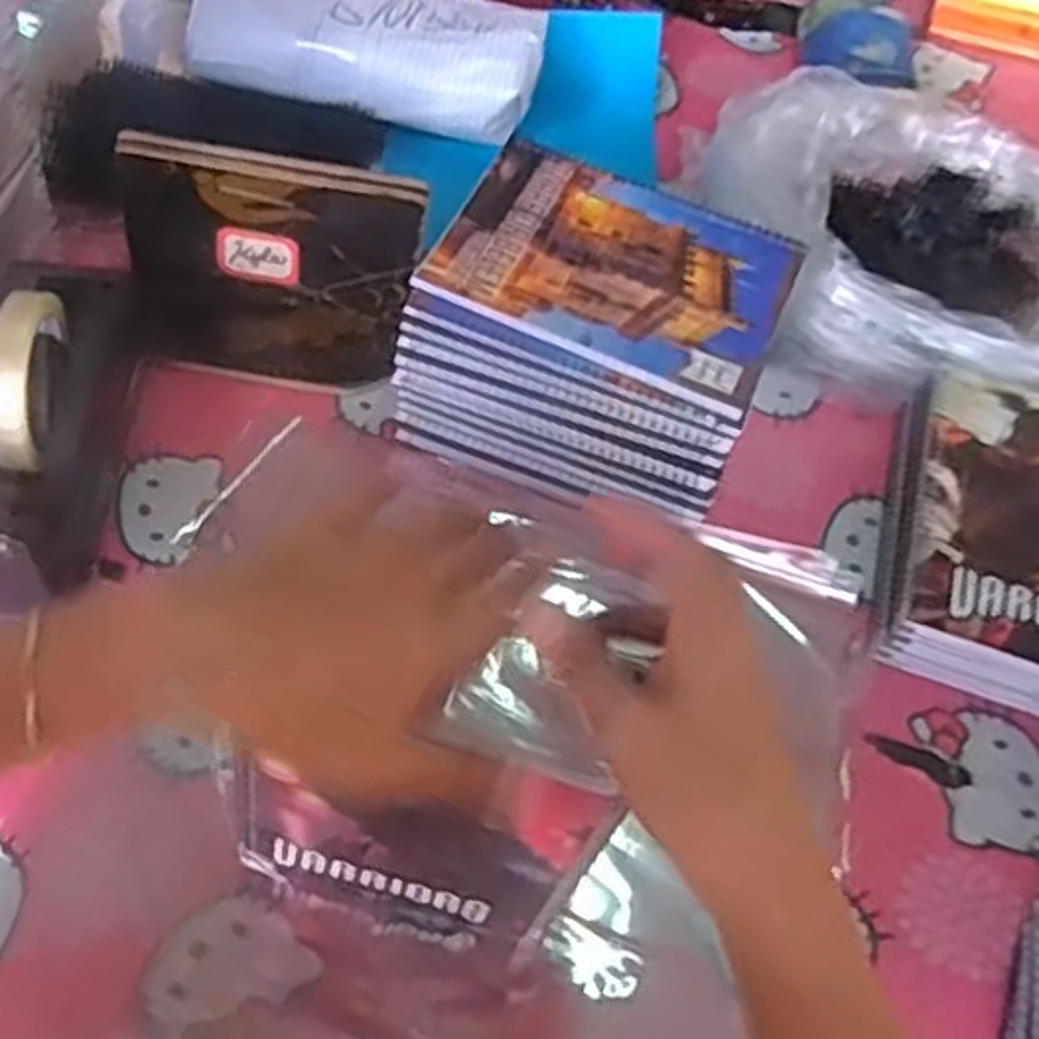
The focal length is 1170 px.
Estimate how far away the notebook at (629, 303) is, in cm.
69.2
